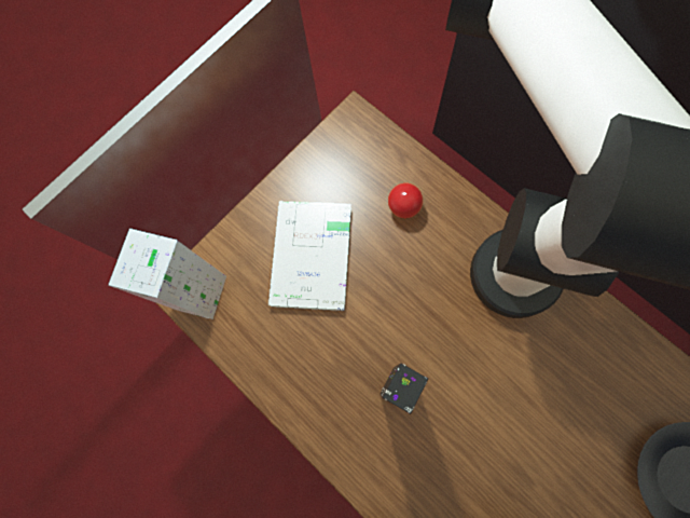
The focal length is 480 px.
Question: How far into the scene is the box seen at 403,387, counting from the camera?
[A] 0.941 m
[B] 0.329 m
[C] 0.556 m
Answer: [C] 0.556 m

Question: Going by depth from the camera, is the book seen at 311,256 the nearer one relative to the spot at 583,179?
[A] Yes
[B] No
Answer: [B] No

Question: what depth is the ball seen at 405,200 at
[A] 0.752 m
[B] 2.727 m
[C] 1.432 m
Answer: [A] 0.752 m

